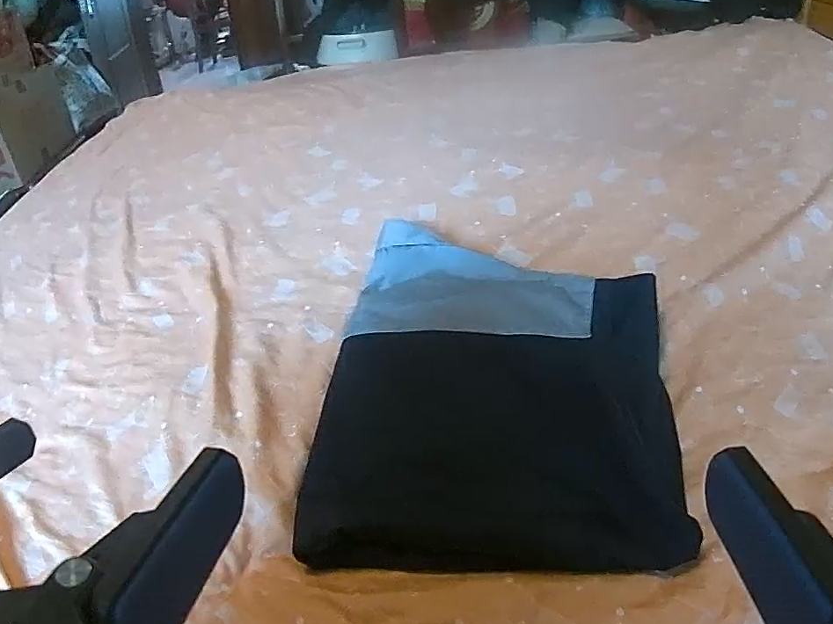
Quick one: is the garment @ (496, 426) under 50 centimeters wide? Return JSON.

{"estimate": true}

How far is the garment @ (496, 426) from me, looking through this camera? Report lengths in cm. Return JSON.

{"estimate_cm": 38.5}

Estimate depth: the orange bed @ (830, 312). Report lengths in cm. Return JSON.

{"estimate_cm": 47.2}

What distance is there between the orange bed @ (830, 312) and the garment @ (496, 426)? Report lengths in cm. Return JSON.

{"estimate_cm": 37.4}

